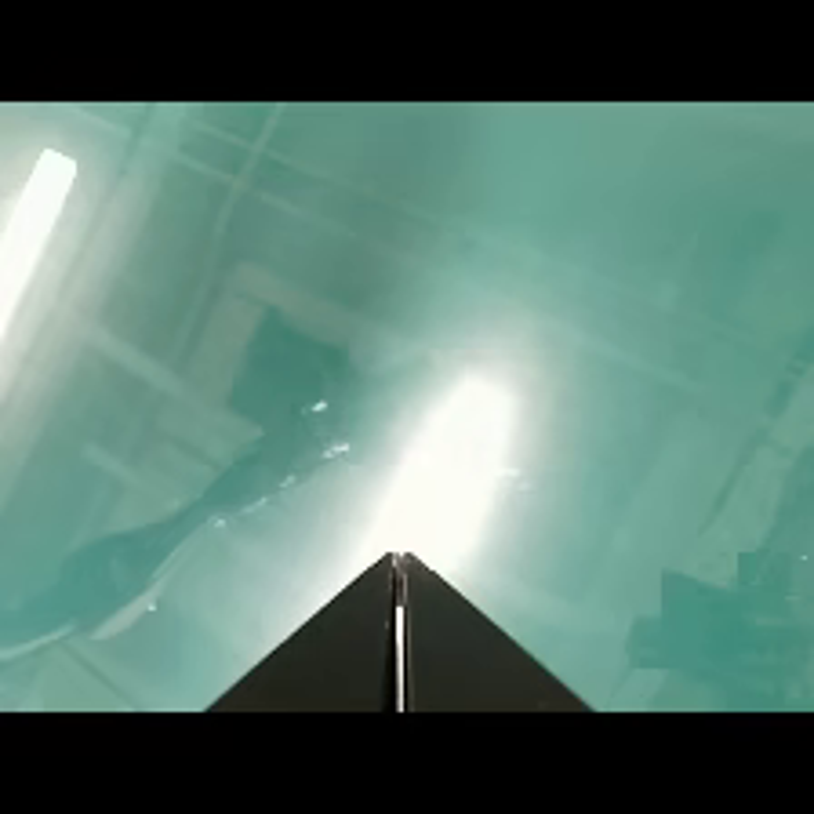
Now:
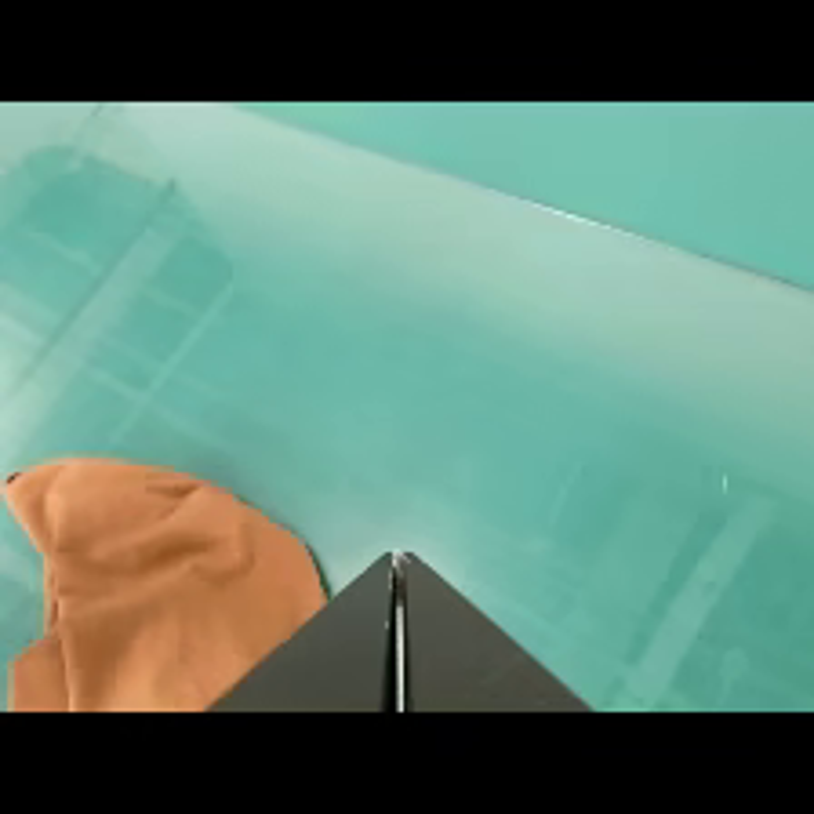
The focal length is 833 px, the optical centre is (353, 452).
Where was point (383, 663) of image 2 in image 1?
on the gripper
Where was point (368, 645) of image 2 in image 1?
on the gripper
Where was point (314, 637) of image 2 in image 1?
on the gripper
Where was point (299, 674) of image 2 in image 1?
on the gripper
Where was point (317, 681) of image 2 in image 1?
on the gripper
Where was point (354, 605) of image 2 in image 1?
on the gripper
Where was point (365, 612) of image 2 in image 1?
on the gripper
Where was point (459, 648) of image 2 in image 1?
on the gripper
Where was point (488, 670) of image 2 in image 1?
on the gripper
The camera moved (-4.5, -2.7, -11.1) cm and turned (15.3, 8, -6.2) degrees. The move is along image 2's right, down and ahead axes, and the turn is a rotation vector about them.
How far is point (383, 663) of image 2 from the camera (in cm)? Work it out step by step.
In image 1: it moves with the camera, so can't triangulate
Depth ≈ 11.8 cm
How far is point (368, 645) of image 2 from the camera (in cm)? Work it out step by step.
In image 1: it moves with the camera, so can't triangulate
Depth ≈ 12.4 cm
